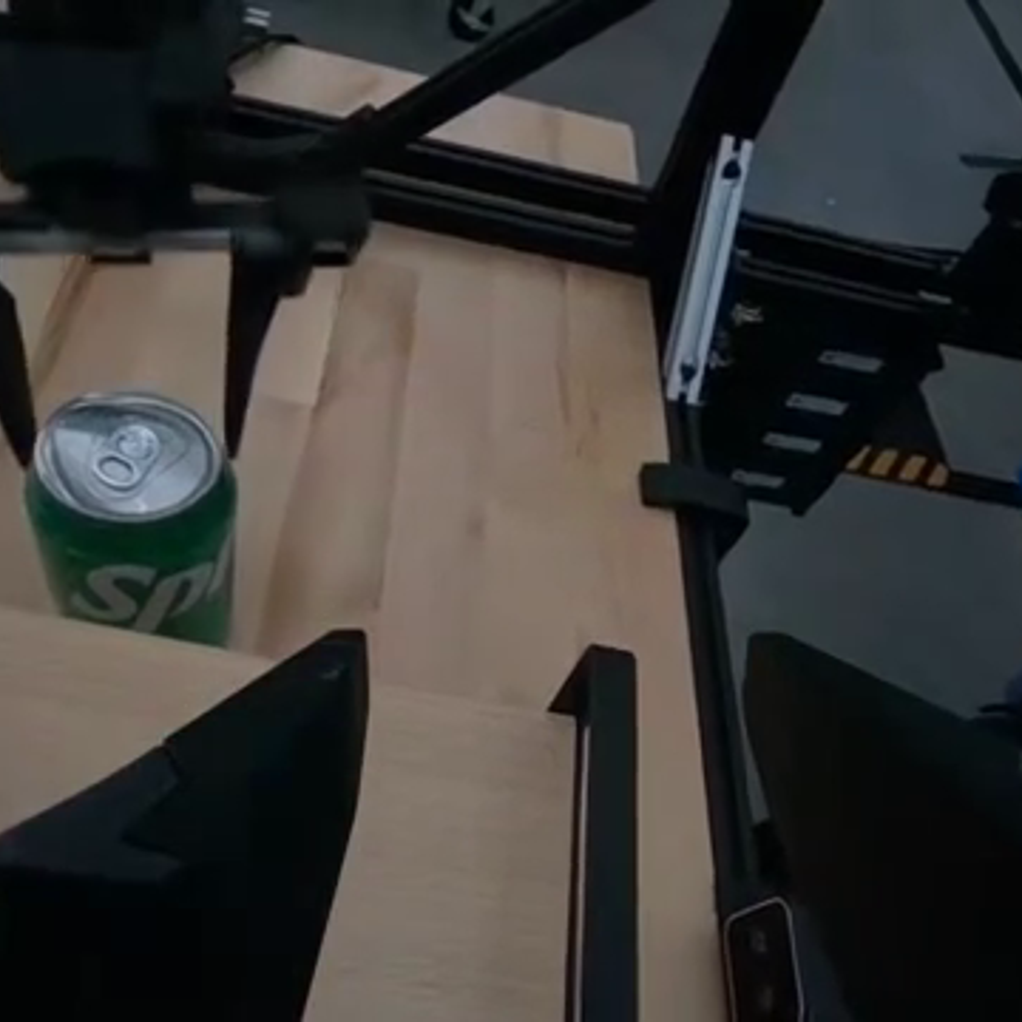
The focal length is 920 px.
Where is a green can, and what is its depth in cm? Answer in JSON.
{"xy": [129, 481], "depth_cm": 28.0}
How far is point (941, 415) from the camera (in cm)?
187.1
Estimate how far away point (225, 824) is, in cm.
6.2
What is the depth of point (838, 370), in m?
0.638
